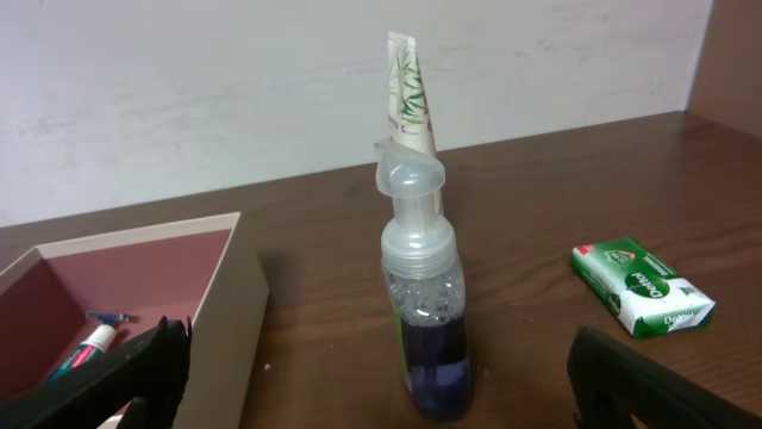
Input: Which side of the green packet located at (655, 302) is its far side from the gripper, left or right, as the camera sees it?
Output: right
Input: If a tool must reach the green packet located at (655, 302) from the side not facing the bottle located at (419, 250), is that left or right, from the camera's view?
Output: right
